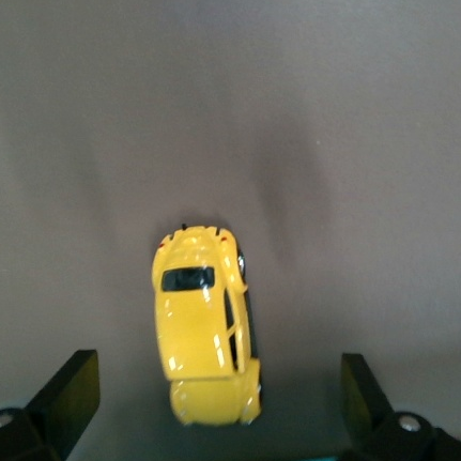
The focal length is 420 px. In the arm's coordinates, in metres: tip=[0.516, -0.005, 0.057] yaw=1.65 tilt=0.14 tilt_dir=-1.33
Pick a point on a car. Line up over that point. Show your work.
Car: pixel (206, 348)
Spot straight below the gripper: (236, 328)
Gap right in the picture ~ -0.013 m
Gap up in the picture ~ -0.007 m
Picture right, in the arm's axes = (cos(yaw), sin(yaw)) = (cos(1.65), sin(1.65)) = (-0.079, 0.997)
Picture up, in the arm's axes = (-sin(yaw), cos(yaw)) = (-0.997, -0.079)
Move = gap right * picture right + gap up * picture up = -0.013 * (-0.079, 0.997) + (-0.007) * (-0.997, -0.079) = (0.008, -0.012) m
Target = tip + move = (0.516, -0.005) + (0.008, -0.012) = (0.524, -0.017) m
Length of the move = sqrt(0.008**2 + (-0.012)**2) = 0.014 m
Lined up already (within 0.02 m)? 0.014 < 0.02, so yes
